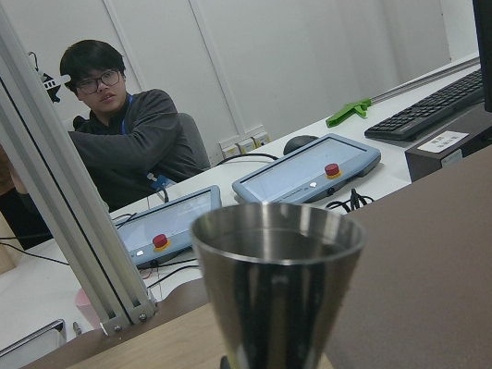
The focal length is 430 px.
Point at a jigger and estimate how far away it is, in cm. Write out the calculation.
Location: (277, 262)
Edge pixels: (205, 286), (347, 286)
Apparent size = 347 - 205 = 142 px
Physical size ~ 4.8 cm
Depth = focal length * physical size / apparent size = 430 * 4.8 / 142 = 14.5 cm
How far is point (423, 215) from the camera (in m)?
0.55
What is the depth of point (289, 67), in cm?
253.5
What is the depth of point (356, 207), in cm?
68.2
